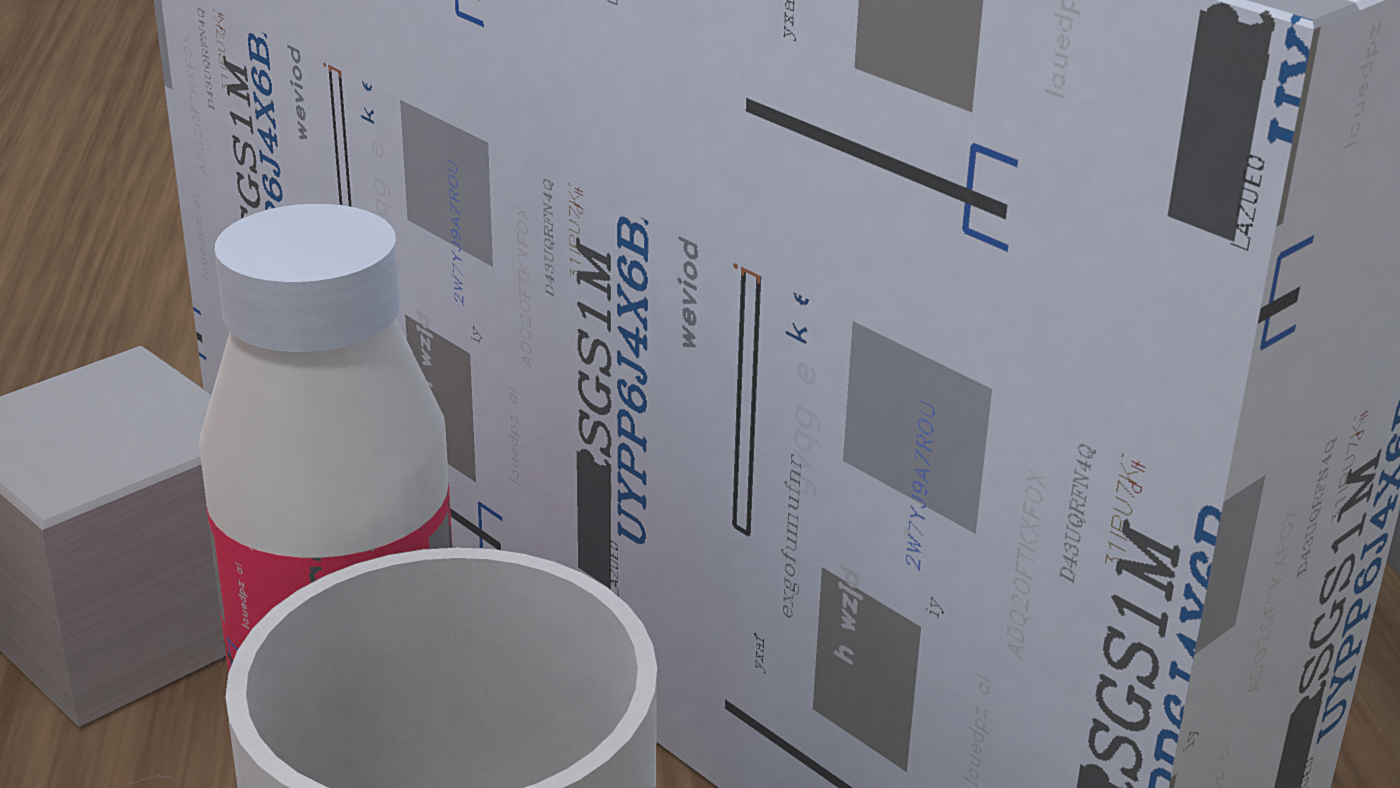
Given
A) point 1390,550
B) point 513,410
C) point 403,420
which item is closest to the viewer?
point 403,420

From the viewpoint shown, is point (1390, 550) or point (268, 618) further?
point (1390, 550)

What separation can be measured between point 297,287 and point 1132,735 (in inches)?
5.91

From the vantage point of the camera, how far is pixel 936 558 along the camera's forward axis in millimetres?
315

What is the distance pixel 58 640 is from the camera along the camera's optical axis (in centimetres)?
39.0

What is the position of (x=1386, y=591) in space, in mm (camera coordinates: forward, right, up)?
(453, 162, -47)

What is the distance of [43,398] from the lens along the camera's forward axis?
415 mm

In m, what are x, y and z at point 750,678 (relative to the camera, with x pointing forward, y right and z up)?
(0.366, 0.010, -0.054)

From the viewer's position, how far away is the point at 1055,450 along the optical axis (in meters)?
0.29

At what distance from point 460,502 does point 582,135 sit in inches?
4.36

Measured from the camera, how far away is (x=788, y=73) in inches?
11.91

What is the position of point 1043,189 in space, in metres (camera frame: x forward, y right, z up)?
(0.272, 0.049, 0.029)

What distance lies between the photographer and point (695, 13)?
314 mm

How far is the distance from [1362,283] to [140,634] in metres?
0.26

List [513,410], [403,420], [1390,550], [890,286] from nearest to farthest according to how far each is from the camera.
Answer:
[890,286], [403,420], [513,410], [1390,550]

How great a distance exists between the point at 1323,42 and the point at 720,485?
15.0cm

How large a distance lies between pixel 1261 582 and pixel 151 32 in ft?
1.93

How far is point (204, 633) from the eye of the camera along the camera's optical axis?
0.41 metres

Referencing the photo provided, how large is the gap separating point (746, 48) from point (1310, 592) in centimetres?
12.4

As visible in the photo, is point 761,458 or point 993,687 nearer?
point 993,687

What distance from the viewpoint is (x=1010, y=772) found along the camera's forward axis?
32.0 centimetres

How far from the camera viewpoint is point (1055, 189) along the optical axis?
270 millimetres
